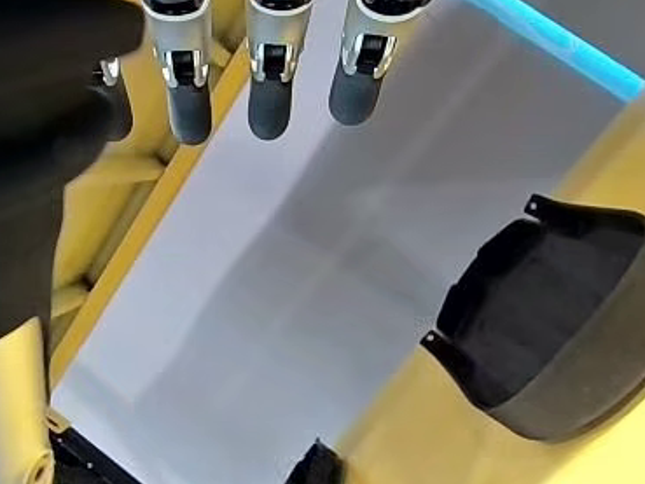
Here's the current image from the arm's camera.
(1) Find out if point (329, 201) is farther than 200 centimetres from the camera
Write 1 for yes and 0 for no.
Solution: 0
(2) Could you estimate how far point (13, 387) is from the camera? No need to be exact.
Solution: It's about 7 centimetres away.
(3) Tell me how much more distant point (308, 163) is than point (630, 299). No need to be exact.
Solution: Roughly 60 centimetres farther from the camera.
